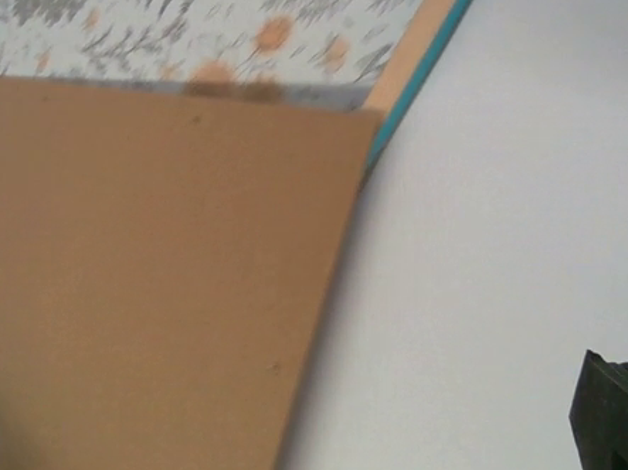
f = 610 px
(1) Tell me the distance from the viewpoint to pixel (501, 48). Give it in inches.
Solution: Approximately 9.7in
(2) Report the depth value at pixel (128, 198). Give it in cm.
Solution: Approximately 35.5cm
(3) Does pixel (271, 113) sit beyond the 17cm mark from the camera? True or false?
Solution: True
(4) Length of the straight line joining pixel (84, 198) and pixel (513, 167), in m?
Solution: Approximately 0.267m
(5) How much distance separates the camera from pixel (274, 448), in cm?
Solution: Approximately 26.1cm
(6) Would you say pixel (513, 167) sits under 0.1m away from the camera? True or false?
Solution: False
